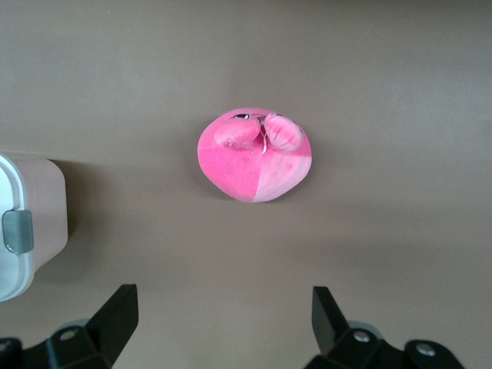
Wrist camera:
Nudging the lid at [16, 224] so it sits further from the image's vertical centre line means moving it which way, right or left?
left
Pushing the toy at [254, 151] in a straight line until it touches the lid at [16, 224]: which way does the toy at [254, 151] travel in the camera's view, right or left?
left
